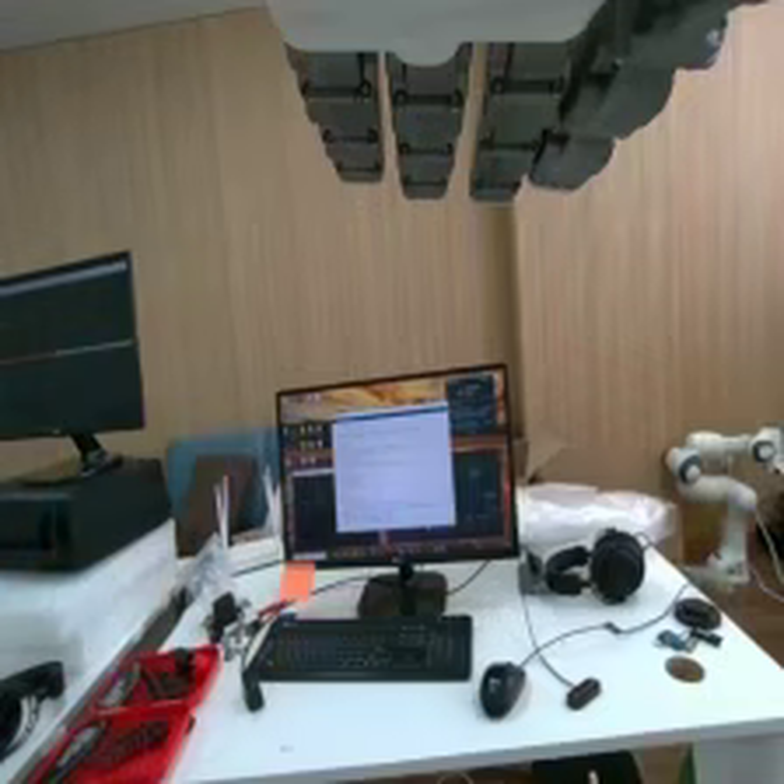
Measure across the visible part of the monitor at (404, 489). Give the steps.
Actual size ≈ 51.6 cm
Edge pixels: (285, 496), (512, 483)
Apparent size = sqrt((512 - 285)^2 + (496 - 483)^2) = 227 px
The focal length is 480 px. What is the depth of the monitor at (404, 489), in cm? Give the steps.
Depth = focal length * actual size / apparent size = 480 * 51.6 / 227 = 109.1 cm
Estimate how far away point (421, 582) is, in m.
1.133
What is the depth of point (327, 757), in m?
0.739
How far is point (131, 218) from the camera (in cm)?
267.6
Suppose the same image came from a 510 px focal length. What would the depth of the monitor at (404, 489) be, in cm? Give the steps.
Depth = focal length * actual size / apparent size = 510 * 51.6 / 227 = 115.9 cm
